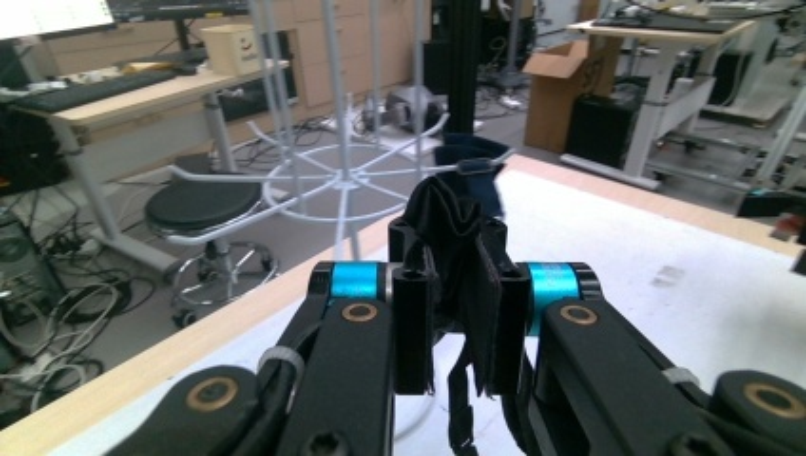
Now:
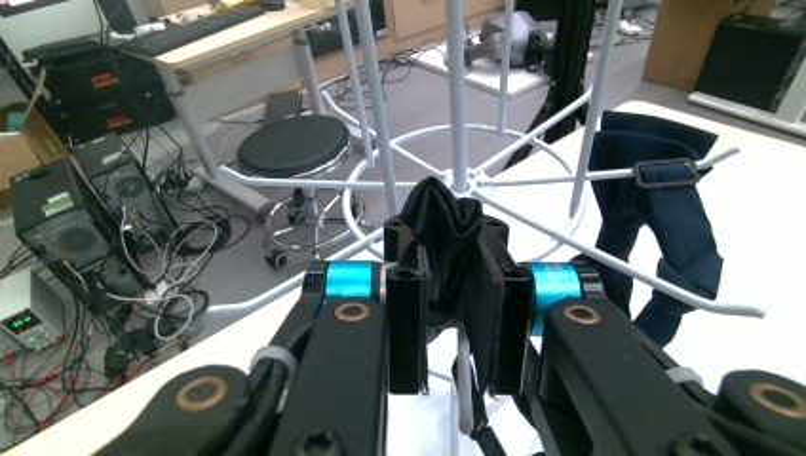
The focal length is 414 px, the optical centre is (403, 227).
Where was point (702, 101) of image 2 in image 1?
[570, 161]
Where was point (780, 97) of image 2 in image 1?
[624, 158]
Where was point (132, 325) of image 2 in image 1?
[2, 408]
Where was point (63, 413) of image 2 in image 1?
out of view
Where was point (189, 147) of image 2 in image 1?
[85, 208]
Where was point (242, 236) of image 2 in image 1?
[145, 299]
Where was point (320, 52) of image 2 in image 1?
[231, 117]
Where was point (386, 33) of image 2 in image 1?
[297, 101]
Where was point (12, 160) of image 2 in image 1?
out of view
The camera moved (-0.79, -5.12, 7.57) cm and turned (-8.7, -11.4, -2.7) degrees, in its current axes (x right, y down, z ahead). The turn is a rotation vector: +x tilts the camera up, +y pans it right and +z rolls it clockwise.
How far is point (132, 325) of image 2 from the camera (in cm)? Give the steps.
Same point in image 1: (2, 408)
Lens distortion: small
Corrected for the turn = (2, 408) rotated by (8.7, 11.4, 2.7) degrees = (145, 304)
Shift in y = 304 - 325 = -21 px
Pixels from centre = 304 - 227 = 77 px
Depth = (focal length * move down - pixels from centre * move ahead) / shift = (414 * (-5.12) - 77 * 7.57) / (-21) = (-2119.68 - 582.89) / (-21) = -2702.57 / (-21) = 128.7 cm
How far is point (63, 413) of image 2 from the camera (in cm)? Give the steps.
Same point in image 1: out of view, so can't triangulate
Estimated depth ~ 108.9 cm
